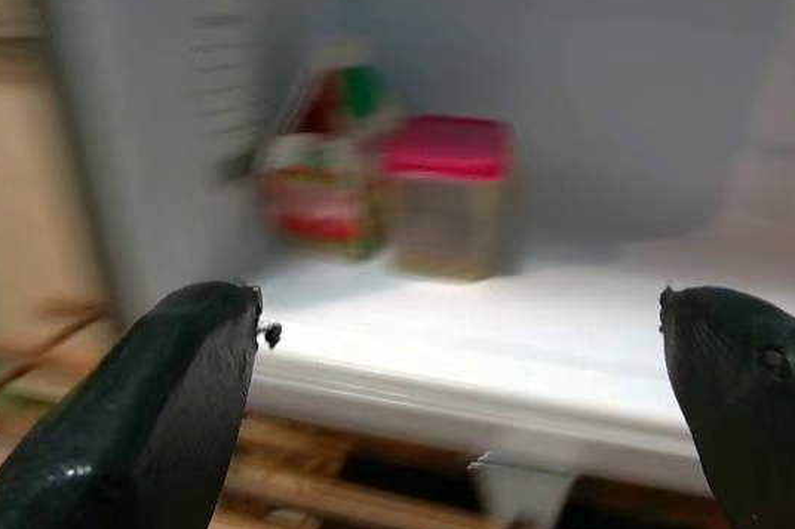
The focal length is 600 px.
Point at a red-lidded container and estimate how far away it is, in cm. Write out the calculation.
Position in the image: (448, 191)
Edge pixels: (389, 197), (510, 197)
Apparent size = 510 - 389 = 121 px
Physical size ≈ 6.1 cm
Distance from the camera = focal length · physical size / apparent size = 600 · 6.1 / 121 = 30.2 cm
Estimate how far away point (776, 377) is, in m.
0.070
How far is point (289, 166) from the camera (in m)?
0.299
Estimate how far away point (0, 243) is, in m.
0.880
